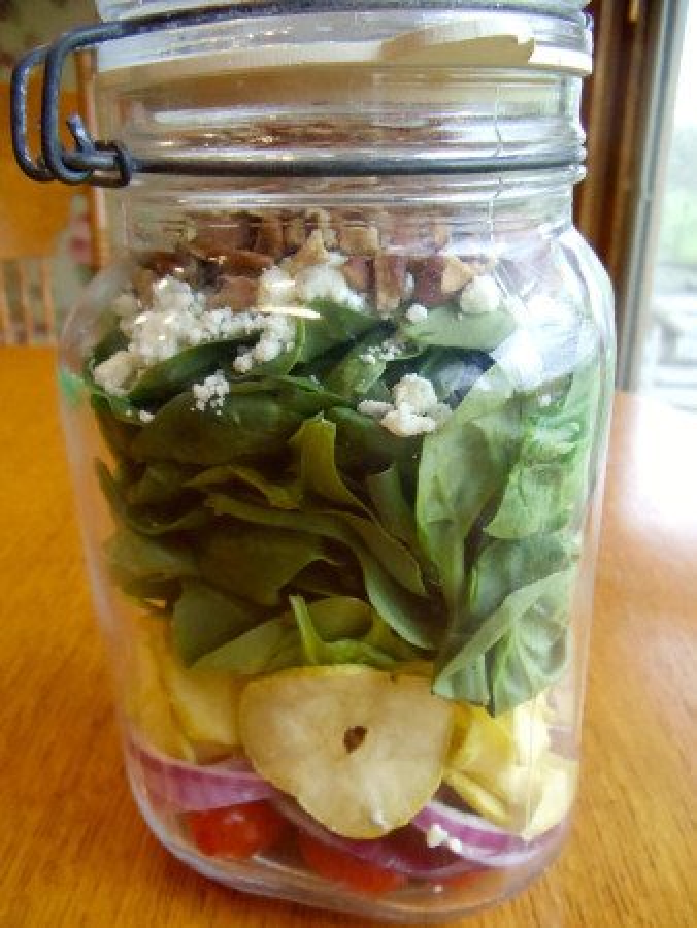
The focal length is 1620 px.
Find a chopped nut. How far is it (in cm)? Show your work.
Location: (221, 240)
Opposite edges: (190, 252), (248, 229)
Apparent span = √((248 − 190)² + (252 − 229)²) = 62 px
Physical span ≈ 1.2 cm
Distance from the camera = focal length × physical span / apparent span = 1620 × 1.2 / 62 = 31.4 cm
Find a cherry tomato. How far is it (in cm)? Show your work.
Location: (347, 869)
Opposite edges: (300, 848), (399, 887)
Apparent span = √((399 − 300)² + (887 − 848)²) = 106 px
Physical span ≈ 2.1 cm
Distance from the camera = focal length × physical span / apparent span = 1620 × 2.1 / 106 = 32.1 cm
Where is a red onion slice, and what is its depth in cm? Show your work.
Location: (384, 848)
Opposite edges: (275, 805), (479, 869)
Apparent span = √((479 − 275)² + (869 − 805)²) = 214 px
Physical span ≈ 4.1 cm
Distance from the camera = focal length × physical span / apparent span = 1620 × 4.1 / 214 = 31.0 cm
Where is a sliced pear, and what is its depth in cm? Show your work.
Location: (349, 743)
Opposite edges: (240, 712), (442, 770)
Apparent span = √((442 − 240)² + (770 − 712)²) = 210 px
Physical span ≈ 3.9 cm
Distance from the camera = focal length × physical span / apparent span = 1620 × 3.9 / 210 = 30.1 cm
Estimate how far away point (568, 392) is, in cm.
30.4
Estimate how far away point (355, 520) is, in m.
0.29
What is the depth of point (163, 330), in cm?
29.9
